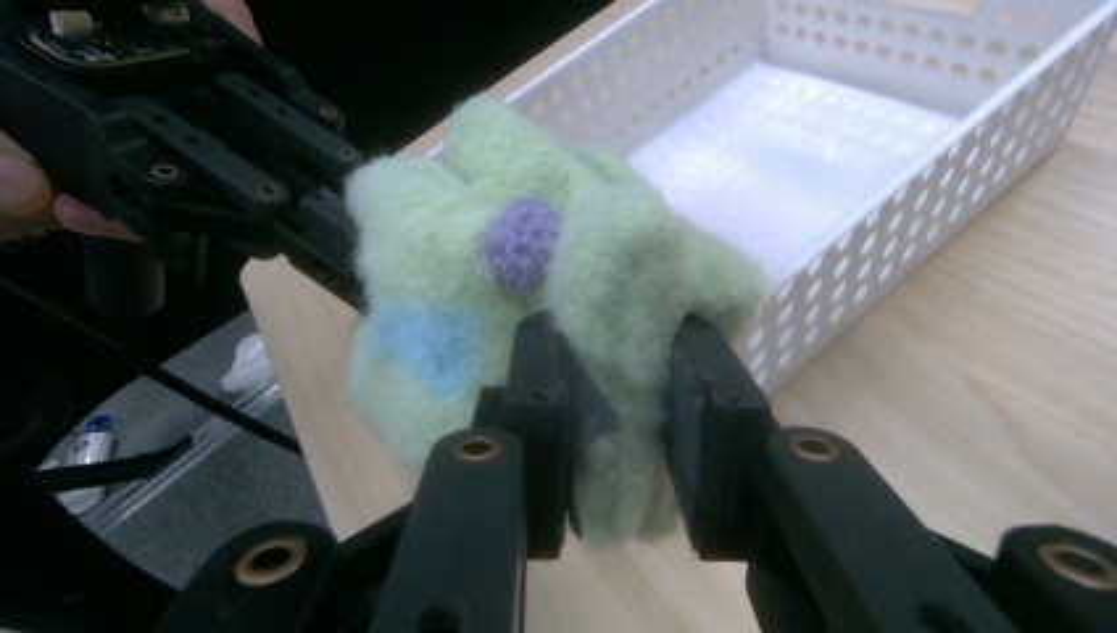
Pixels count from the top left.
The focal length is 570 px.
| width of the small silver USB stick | no small silver USB stick in this image |
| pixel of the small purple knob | 520,243 |
